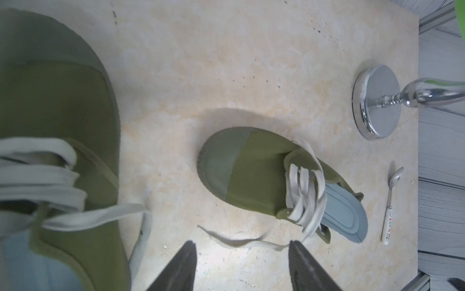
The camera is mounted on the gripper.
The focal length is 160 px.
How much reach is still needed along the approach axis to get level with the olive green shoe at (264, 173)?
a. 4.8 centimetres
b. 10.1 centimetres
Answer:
b
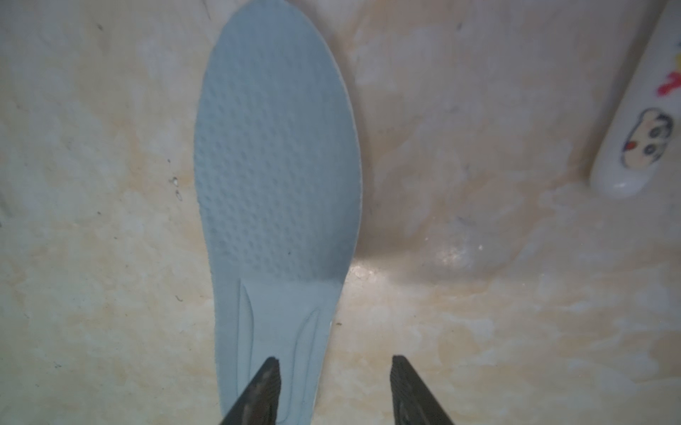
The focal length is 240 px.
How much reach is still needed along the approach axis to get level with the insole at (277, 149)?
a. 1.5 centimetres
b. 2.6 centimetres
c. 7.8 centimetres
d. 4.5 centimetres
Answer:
d
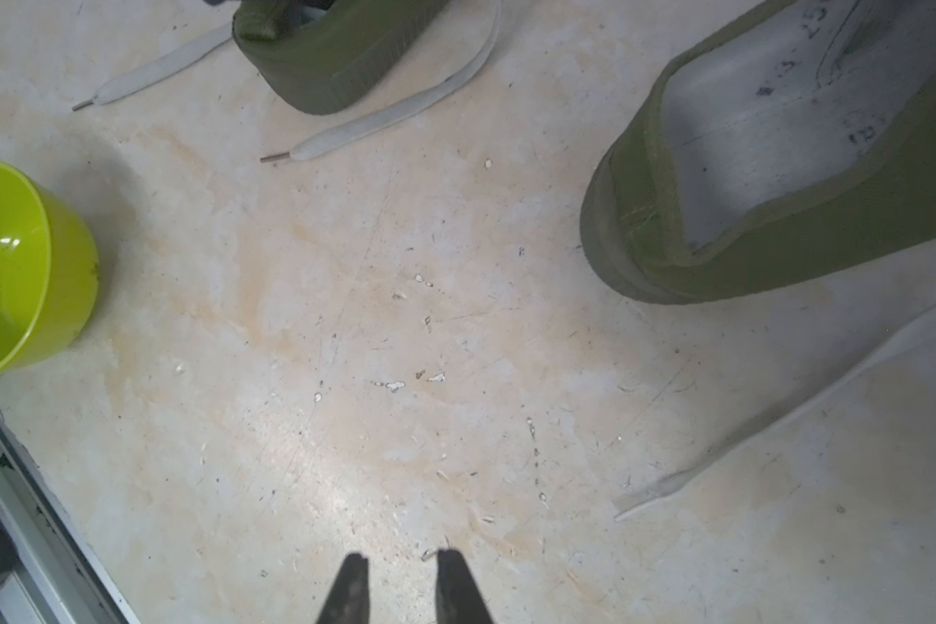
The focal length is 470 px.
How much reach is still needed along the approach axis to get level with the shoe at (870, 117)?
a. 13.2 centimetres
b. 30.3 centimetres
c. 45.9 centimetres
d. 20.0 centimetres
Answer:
a
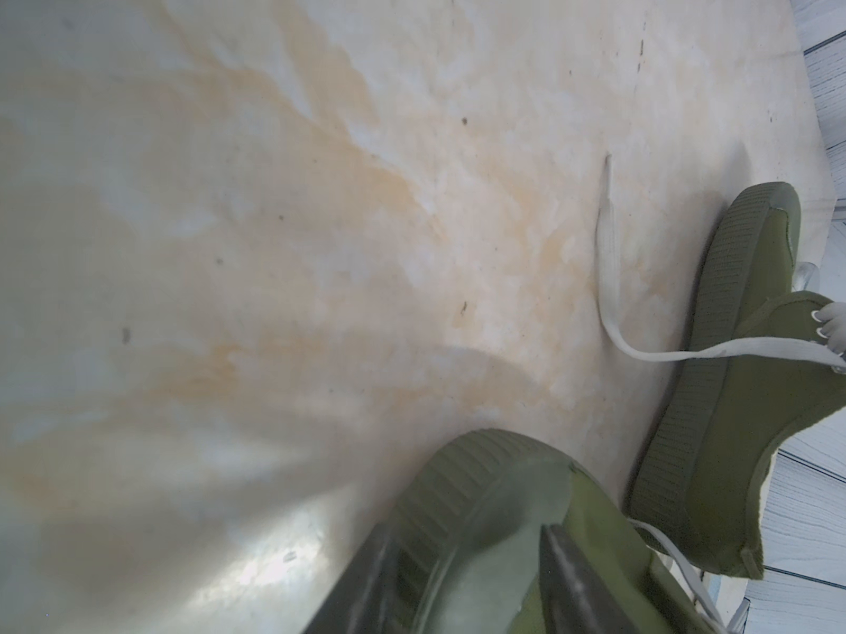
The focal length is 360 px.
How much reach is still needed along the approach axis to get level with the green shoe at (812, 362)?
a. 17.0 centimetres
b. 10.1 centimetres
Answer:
b
